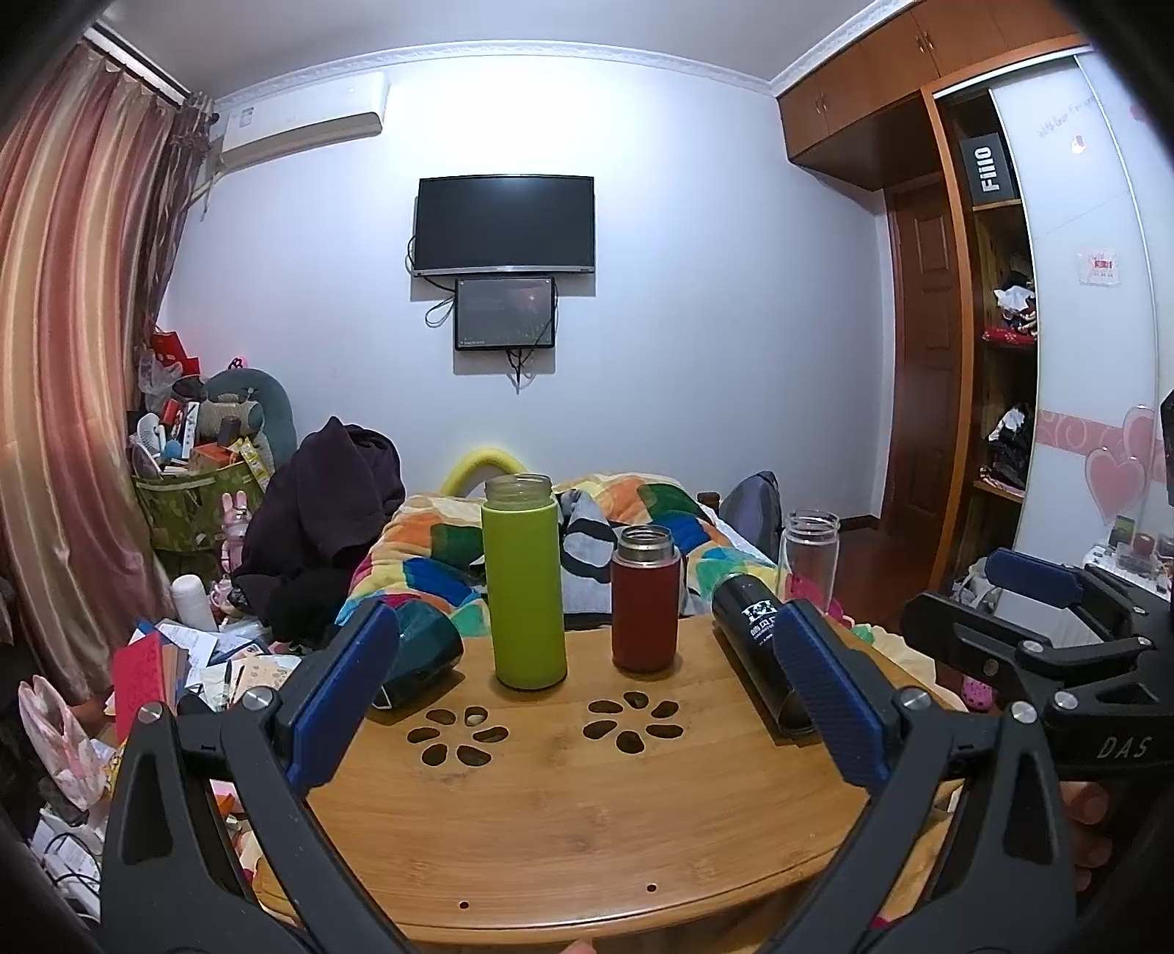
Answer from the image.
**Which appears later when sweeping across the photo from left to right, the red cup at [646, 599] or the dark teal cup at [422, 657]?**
the red cup

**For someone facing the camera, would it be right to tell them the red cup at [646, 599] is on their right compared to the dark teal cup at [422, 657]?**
no

